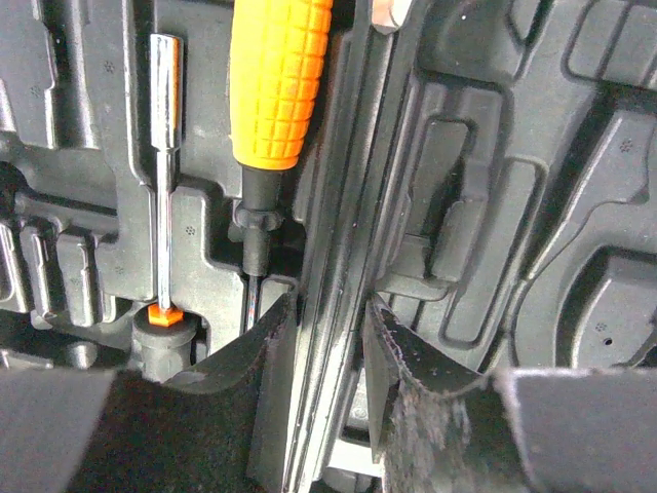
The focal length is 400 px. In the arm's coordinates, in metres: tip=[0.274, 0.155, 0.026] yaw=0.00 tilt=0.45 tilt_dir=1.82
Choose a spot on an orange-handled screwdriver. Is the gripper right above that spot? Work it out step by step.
Orange-handled screwdriver: at (279, 40)
Spot straight below the gripper: (330, 301)
Gap right in the picture ≈ -0.012 m
Gap up in the picture ≈ 0.086 m
Picture right, in the arm's axes = (cos(yaw), sin(yaw)) = (cos(0.00), sin(0.00)) = (1.000, 0.000)
Picture up, in the arm's axes = (-sin(yaw), cos(yaw)) = (0.000, 1.000)
Move = gap right × picture right + gap up × picture up = -0.012 × (1.000, 0.000) + 0.086 × (0.000, 1.000) = (-0.012, 0.086) m
New position = tip + move = (0.274, 0.155) + (-0.012, 0.086) = (0.262, 0.241) m
Length of the move = √((-0.012)² + 0.086²) = 0.087 m
Lined up (within 0.02 m)? 0.087 ≥ 0.02, so no
